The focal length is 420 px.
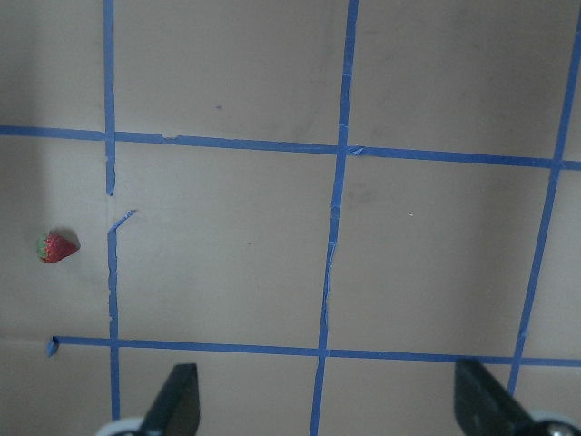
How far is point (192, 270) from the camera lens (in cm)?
47.1

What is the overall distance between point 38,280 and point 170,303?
0.148m

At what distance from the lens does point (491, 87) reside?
435 mm

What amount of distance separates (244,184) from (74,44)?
217 mm

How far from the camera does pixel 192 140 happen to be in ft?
1.444

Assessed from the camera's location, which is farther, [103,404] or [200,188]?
[103,404]

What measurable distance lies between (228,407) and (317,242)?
0.761ft

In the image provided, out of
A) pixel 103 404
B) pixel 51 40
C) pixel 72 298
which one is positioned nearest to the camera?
pixel 51 40

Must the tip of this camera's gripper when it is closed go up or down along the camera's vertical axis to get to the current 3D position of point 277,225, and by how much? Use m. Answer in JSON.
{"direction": "up", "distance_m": 0.051}

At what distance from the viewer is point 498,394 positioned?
0.389 ft

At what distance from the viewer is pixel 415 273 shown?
0.479 m

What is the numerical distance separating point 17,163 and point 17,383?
0.866 feet

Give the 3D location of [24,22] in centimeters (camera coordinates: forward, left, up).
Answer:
(41.0, 26.2, 19.3)

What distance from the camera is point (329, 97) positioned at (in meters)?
0.433

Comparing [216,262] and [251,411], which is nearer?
[216,262]

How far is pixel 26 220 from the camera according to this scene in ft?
1.490

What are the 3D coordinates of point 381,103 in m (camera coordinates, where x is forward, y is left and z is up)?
(0.436, -0.093, 0.120)

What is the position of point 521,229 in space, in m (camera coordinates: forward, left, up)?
(0.470, -0.256, -0.011)

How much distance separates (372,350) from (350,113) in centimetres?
27.4

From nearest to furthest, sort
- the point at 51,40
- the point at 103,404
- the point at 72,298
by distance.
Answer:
1. the point at 51,40
2. the point at 72,298
3. the point at 103,404

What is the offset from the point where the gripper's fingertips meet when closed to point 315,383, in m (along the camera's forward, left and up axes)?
(0.347, -0.016, -0.140)

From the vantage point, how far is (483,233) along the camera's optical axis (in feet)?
1.541

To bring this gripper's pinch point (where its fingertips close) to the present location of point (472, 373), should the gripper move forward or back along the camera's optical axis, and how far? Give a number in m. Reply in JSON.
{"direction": "back", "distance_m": 0.028}

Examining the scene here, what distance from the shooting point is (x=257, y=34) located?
41.8 cm

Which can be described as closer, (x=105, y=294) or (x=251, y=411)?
(x=105, y=294)

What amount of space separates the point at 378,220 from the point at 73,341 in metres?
0.375

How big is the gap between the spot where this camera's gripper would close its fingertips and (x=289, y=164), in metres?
0.310
